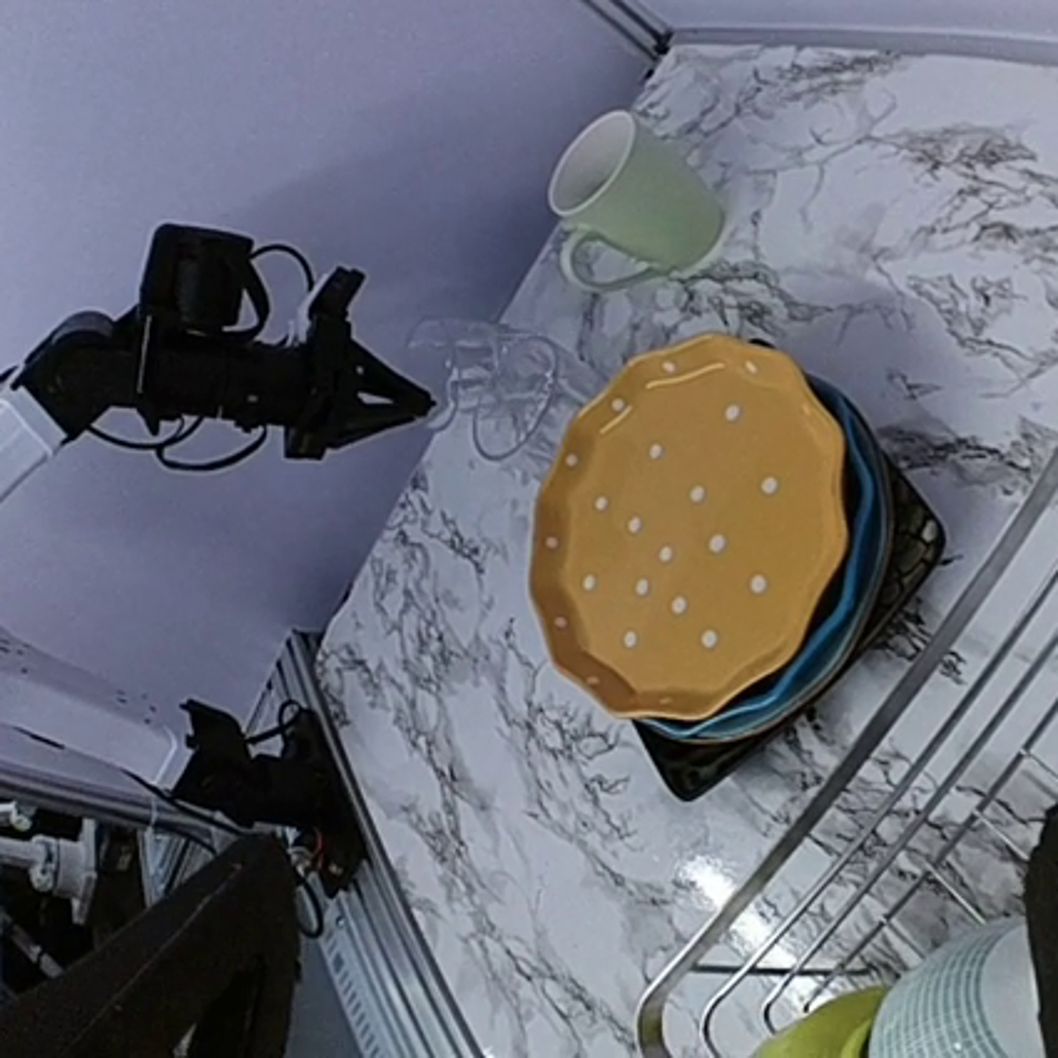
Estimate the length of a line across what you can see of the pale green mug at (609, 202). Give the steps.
True size ~ 11.6 cm
Endpoints: (564, 157), (680, 273)
Size in the image = sqrt((680 - 564)**2 + (273 - 157)**2) = 164 px
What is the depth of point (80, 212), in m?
0.61
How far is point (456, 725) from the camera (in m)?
0.60
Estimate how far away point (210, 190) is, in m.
0.66
